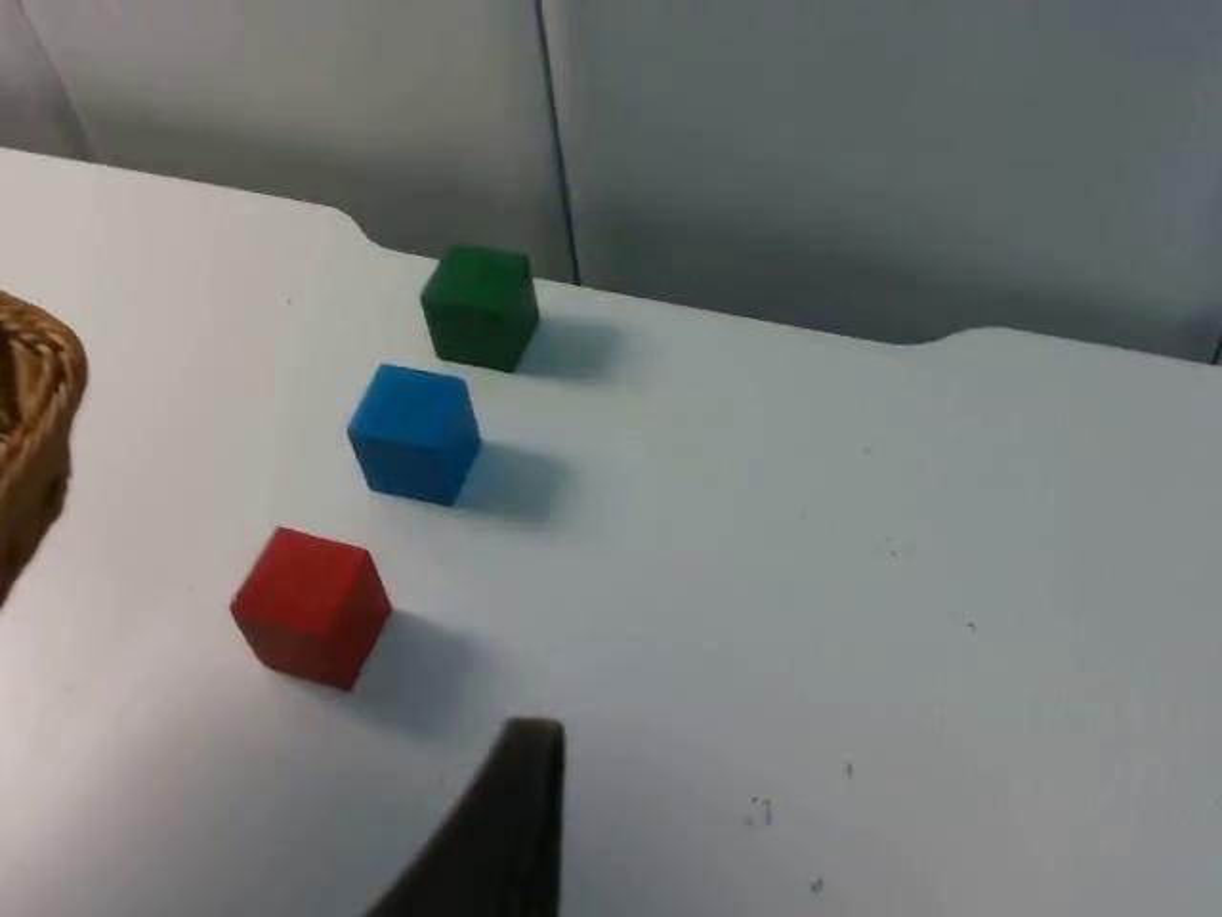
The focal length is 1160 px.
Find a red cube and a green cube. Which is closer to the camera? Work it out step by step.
Red cube: at (312, 606), depth ~ 53.2 cm
Green cube: at (482, 310), depth ~ 65.0 cm
Comparison: 53.2 < 65.0
Answer: red cube
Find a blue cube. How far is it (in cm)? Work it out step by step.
Location: (413, 434)
Edge pixels: (402, 495), (427, 371)
Size in pixels = sqrt((427 - 402)**2 + (495 - 371)**2) = 126 px
Physical size ~ 6.8 cm
Distance from the camera = focal length * physical size / size in pixels = 1160 * 6.8 / 126 = 62.6 cm
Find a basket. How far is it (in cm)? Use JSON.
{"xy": [44, 371], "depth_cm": 40.5}
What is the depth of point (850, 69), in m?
0.631
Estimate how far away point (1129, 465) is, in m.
0.615
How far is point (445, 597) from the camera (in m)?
0.590
